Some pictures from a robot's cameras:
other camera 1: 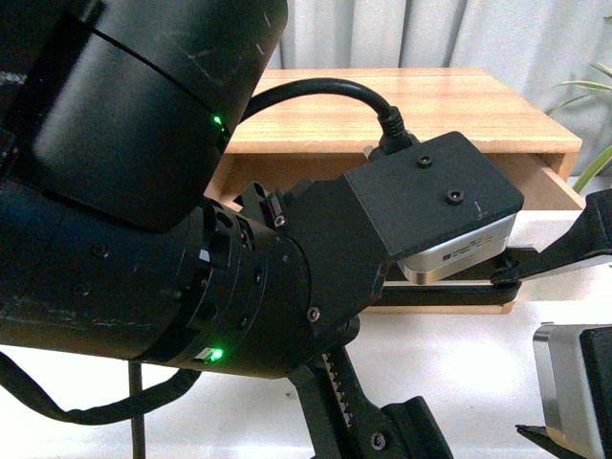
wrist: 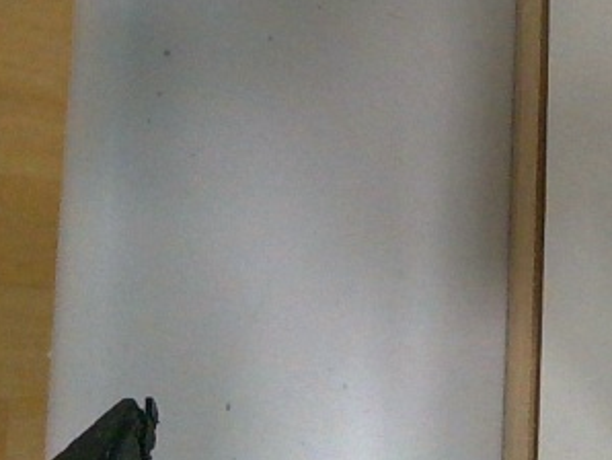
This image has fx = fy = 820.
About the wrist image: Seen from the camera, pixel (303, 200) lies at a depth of 25.8 cm.
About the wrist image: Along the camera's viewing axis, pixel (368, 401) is 26.4 cm out.
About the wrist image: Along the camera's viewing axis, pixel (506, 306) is 29.7 cm out.
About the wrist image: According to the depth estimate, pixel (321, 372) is 25.7 cm from the camera.
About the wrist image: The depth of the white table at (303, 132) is 25.9 cm.
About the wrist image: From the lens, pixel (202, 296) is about 23.9 cm away.
